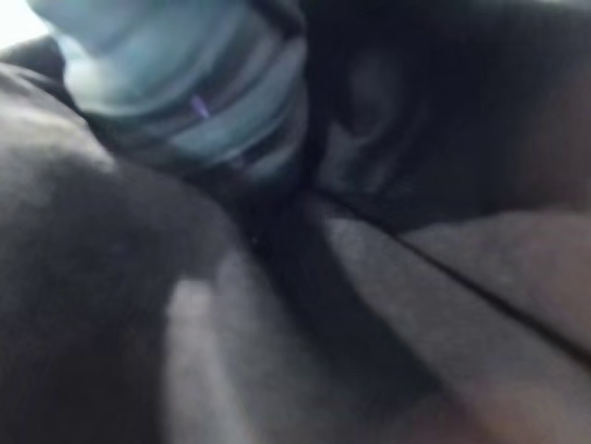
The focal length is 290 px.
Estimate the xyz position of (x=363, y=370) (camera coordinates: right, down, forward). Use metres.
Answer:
(0.017, 0.029, 0.063)

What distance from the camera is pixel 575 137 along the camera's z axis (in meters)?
0.066

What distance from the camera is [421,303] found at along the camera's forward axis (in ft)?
0.211

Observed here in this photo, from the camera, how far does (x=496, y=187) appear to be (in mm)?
62

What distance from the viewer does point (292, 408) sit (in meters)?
0.063

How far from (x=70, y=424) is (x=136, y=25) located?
0.085 metres

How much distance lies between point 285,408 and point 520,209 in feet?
0.208

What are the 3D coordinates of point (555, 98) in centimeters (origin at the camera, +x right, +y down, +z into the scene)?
(6.6, -3.3, 6.9)

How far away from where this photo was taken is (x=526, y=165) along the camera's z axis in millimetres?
67

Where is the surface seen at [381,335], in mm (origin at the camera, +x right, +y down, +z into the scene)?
(23, 22, 66)

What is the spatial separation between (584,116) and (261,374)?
0.318 ft

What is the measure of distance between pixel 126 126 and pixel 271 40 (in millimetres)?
44

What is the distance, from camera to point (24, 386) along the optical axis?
0.064 metres

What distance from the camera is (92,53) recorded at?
0.066 m

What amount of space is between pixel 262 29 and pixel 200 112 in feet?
0.082

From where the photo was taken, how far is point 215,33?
2.61 inches

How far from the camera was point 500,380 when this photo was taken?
0.293ft
